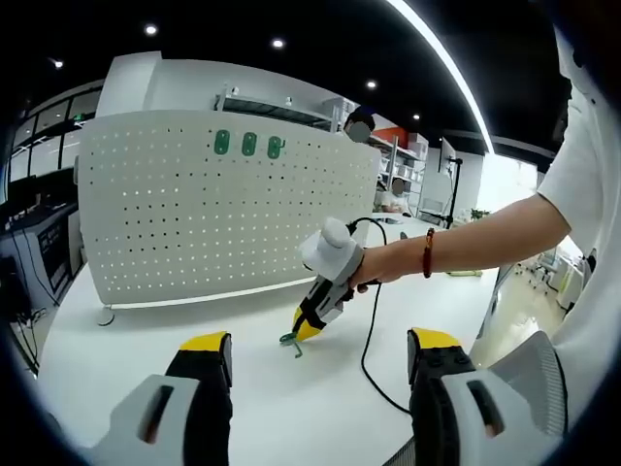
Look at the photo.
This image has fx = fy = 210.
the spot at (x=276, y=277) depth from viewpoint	46.8 centimetres
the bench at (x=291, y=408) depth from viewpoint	19.6 centimetres
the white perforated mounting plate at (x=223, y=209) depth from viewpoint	34.9 centimetres
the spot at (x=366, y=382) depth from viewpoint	24.6 centimetres
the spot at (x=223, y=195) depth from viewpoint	34.1 centimetres
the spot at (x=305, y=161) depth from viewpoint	41.3 centimetres
